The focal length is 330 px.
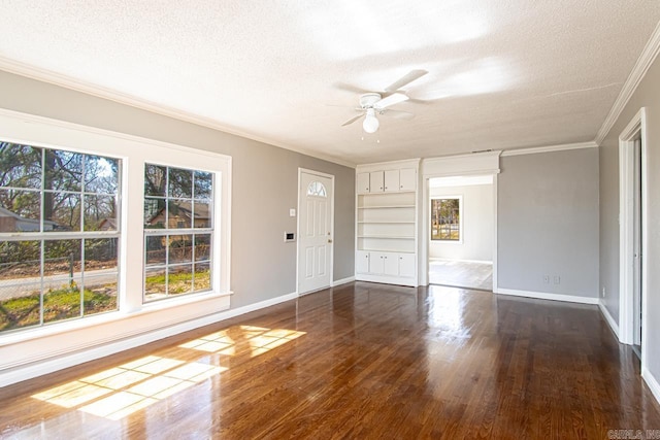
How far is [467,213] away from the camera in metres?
10.5

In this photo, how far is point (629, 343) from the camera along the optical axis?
3416 mm

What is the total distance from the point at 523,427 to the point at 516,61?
2509 millimetres

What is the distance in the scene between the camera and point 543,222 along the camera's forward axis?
540 cm

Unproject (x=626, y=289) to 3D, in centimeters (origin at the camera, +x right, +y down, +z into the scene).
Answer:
(309, 72, 347)

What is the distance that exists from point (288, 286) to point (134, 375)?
2770mm

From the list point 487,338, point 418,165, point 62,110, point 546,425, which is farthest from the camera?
point 418,165

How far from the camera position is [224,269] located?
4.24 metres

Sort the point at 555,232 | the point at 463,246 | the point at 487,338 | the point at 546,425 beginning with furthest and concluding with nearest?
1. the point at 463,246
2. the point at 555,232
3. the point at 487,338
4. the point at 546,425

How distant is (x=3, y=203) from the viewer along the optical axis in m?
2.60

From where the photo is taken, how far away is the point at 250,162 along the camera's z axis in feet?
15.2

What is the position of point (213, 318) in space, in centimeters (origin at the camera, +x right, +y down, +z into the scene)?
(-144, 123, 414)

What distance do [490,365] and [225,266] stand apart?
10.2 feet

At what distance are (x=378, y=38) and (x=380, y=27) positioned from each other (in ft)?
0.41

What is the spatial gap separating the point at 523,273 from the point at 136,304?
5631 millimetres

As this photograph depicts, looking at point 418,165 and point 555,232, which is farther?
point 418,165

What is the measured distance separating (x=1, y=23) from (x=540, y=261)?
6.68 meters

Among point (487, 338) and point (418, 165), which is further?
point (418, 165)

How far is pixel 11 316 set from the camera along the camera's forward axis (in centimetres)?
269

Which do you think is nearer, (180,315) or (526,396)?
(526,396)

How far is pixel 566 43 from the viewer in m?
2.25

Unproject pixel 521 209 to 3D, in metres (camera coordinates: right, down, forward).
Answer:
(3.20, -0.17, 5.58)

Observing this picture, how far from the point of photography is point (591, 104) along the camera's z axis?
134 inches
